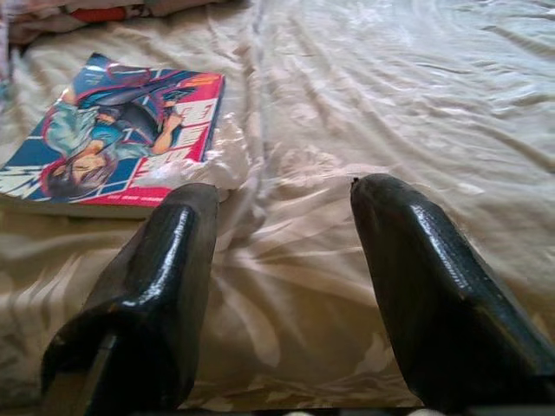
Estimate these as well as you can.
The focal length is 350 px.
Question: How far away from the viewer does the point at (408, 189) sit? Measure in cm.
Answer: ~8 cm

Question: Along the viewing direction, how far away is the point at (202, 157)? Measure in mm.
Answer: ~277 mm

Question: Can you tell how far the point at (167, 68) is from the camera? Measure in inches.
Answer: ~15 in

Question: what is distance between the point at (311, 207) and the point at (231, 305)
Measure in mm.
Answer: ~95 mm

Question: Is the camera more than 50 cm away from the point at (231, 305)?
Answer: no

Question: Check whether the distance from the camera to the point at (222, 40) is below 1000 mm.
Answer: yes

